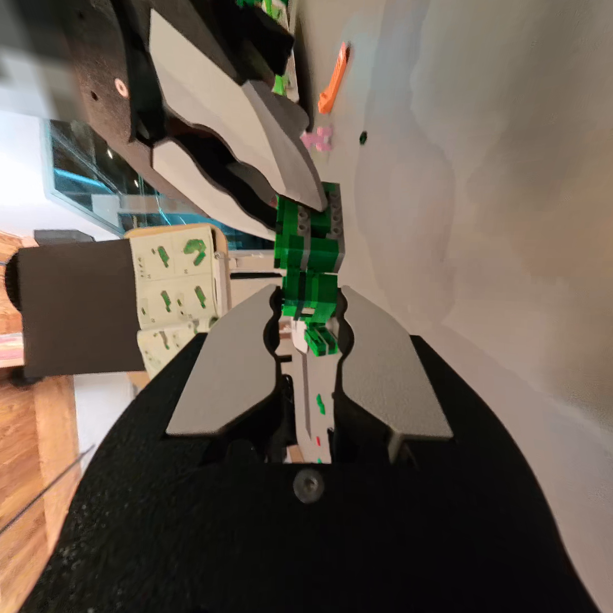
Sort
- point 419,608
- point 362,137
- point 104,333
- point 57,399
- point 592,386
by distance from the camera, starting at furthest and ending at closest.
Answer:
point 57,399 > point 104,333 > point 362,137 > point 592,386 > point 419,608

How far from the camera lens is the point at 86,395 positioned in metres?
3.43

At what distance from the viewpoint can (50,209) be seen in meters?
2.47

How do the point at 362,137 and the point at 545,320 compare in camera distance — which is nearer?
the point at 545,320

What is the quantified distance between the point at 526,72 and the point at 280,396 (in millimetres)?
155

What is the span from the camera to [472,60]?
125 mm

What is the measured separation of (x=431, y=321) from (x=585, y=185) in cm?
9.4

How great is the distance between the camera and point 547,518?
0.160ft

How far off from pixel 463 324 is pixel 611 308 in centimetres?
6.0

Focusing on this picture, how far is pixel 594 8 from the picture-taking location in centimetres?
8.3

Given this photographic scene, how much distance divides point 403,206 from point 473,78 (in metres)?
0.07

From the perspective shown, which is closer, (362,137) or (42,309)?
(362,137)

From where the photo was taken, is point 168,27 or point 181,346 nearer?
point 168,27

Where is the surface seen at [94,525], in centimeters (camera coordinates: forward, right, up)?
(4.7, -3.9, -4.0)

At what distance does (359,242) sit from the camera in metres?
0.26

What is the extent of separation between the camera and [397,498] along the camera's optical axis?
48 millimetres

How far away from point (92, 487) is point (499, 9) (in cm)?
21.7

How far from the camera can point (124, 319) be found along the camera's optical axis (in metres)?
0.54

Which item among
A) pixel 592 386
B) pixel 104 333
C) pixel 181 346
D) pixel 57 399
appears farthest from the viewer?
pixel 57 399

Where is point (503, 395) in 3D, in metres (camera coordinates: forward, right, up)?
(0.121, 0.093, -0.042)

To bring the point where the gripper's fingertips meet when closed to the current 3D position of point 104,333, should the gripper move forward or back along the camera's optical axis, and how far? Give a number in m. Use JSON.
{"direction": "forward", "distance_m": 0.401}

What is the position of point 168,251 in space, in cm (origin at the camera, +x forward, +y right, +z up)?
(53.4, -28.7, 11.4)

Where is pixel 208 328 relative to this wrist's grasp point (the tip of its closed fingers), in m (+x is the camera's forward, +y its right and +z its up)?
(0.322, -0.179, -0.049)

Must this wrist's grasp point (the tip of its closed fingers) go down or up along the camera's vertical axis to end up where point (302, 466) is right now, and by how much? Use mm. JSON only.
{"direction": "down", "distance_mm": 42}

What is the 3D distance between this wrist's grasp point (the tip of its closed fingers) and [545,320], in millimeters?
104

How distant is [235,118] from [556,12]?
0.12 meters

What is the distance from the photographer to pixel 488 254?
12.4 centimetres
